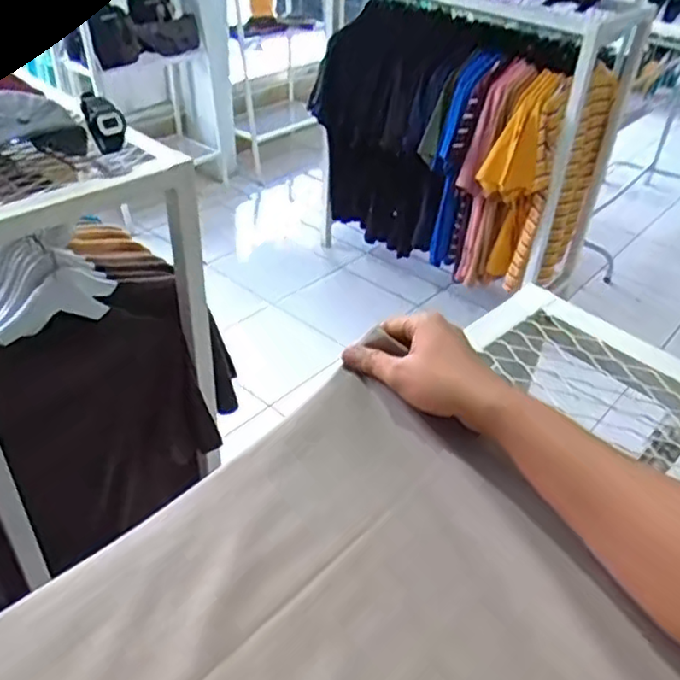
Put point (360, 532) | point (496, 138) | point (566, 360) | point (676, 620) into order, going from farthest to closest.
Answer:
point (496, 138) → point (566, 360) → point (360, 532) → point (676, 620)

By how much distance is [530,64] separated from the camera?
72.41 inches

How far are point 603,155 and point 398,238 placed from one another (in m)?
0.743

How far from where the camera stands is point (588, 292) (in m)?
2.577

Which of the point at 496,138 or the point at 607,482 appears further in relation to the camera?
the point at 496,138

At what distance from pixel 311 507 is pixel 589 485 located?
0.607 feet

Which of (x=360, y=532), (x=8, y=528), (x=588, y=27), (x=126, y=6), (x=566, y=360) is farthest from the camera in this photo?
(x=126, y=6)

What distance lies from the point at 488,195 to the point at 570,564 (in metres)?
1.743

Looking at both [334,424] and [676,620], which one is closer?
[676,620]

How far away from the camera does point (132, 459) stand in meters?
1.106

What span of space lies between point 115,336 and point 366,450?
648 mm

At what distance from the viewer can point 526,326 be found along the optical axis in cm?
66.1

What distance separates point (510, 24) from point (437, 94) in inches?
11.20

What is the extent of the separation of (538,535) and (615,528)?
0.059 meters

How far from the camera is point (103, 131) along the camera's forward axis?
32.91 inches

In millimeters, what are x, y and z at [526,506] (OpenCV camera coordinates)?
(134, 119, 478)

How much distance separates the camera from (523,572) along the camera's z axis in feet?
1.417

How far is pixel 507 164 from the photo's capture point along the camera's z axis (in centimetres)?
195.7

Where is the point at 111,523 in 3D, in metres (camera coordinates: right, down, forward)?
(-0.379, 0.304, 1.105)

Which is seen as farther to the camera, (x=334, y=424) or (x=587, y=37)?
(x=587, y=37)

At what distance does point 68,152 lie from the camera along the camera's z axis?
0.905 meters

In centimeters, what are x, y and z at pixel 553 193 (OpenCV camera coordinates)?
(65.1, -44.7, 203.3)

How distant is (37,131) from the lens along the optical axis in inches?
31.50
